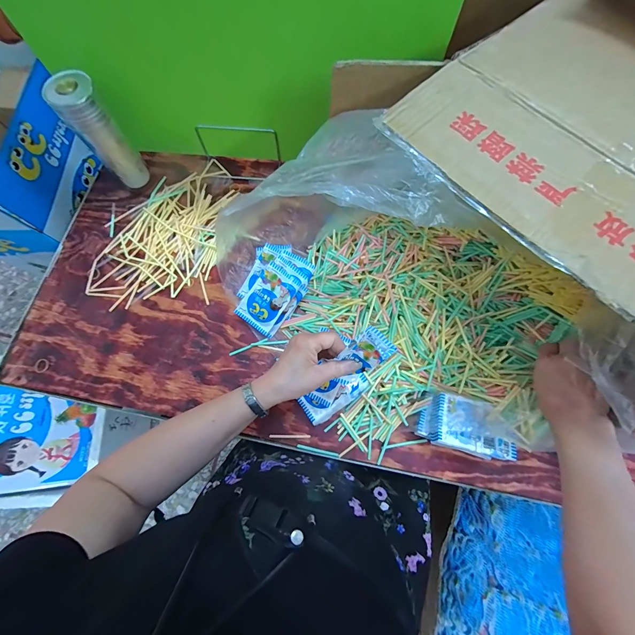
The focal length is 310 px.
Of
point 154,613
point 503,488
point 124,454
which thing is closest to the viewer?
point 154,613

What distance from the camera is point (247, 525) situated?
0.263 metres

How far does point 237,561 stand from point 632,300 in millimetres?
370

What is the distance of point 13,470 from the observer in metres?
0.769

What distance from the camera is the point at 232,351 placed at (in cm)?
51.1

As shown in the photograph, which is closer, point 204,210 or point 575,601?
point 575,601

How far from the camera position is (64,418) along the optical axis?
856 mm

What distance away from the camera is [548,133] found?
0.299 metres

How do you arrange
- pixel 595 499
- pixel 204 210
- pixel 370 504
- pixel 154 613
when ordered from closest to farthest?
1. pixel 154 613
2. pixel 595 499
3. pixel 370 504
4. pixel 204 210

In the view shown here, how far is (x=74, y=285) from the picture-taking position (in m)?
0.553

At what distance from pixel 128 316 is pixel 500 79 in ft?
2.009

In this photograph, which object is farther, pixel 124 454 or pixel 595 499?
pixel 124 454

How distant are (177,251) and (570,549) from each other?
2.146ft

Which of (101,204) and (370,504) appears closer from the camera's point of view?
(370,504)

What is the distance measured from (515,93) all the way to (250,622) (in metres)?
0.500

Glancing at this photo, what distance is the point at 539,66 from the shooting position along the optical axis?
32.8 centimetres

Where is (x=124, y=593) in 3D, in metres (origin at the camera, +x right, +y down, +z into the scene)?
(-0.127, 0.181, 0.201)

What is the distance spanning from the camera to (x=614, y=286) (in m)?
0.253

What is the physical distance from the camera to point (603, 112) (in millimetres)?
304

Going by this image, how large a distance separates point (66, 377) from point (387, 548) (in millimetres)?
551

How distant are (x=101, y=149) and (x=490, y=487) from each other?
2.677ft

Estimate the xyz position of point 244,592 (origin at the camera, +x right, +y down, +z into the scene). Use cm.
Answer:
(-5.0, 18.7, 20.9)

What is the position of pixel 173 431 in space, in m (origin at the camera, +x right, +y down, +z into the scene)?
(-0.166, 0.132, 0.356)
